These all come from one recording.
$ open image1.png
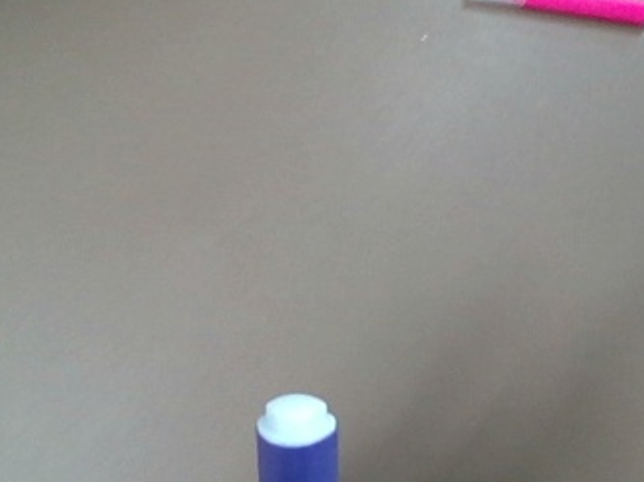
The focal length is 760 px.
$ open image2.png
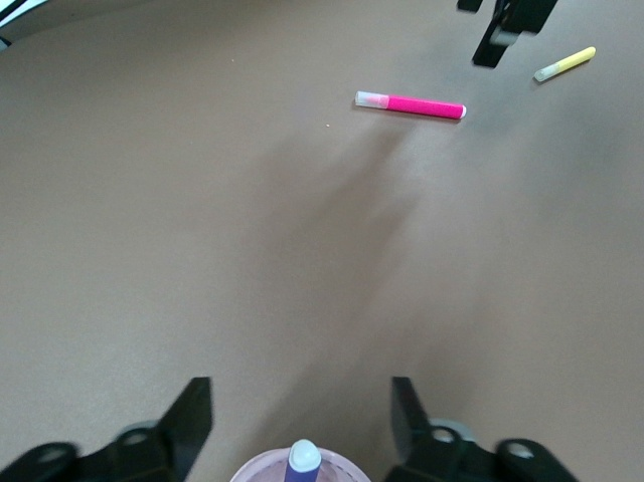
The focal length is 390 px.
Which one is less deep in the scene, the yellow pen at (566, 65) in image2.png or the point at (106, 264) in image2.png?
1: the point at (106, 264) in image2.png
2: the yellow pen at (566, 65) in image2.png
1
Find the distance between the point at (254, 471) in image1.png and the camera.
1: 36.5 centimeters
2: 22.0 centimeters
1
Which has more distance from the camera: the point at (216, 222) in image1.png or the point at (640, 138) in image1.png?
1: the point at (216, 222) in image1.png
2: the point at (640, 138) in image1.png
2
